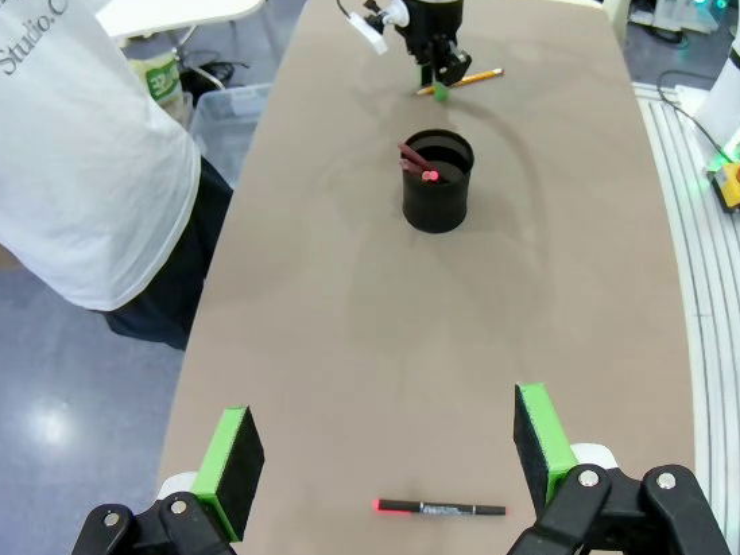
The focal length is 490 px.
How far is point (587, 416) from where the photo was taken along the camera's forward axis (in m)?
0.478

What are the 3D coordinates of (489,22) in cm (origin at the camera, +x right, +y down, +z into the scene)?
(21.7, -46.5, 78.9)

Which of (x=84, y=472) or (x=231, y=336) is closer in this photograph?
(x=231, y=336)

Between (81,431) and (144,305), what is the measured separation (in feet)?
3.421

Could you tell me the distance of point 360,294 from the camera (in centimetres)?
56.8

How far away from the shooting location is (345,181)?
0.645 m

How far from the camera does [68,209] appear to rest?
56.8 centimetres

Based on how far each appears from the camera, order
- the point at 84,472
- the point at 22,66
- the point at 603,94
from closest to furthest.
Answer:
the point at 22,66, the point at 603,94, the point at 84,472

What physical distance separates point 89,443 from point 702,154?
1.933m

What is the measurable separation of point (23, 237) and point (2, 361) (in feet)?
5.024

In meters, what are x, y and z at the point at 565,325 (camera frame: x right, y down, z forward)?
(0.223, 0.055, 0.528)

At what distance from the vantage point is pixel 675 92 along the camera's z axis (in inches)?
33.59

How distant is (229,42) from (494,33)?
2034 millimetres

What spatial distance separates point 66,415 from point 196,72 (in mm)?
1557

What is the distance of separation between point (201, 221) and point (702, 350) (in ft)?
2.888

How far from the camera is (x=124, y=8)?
38.42 inches

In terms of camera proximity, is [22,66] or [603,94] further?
[603,94]

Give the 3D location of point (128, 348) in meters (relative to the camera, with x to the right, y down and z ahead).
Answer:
(-0.857, 0.251, 1.583)

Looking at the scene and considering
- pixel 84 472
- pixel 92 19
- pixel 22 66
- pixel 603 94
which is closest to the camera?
pixel 22 66

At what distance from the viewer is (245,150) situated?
6.570 feet

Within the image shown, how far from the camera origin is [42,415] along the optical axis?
1493 mm

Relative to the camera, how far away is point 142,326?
826 mm

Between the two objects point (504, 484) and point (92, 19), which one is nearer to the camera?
point (504, 484)
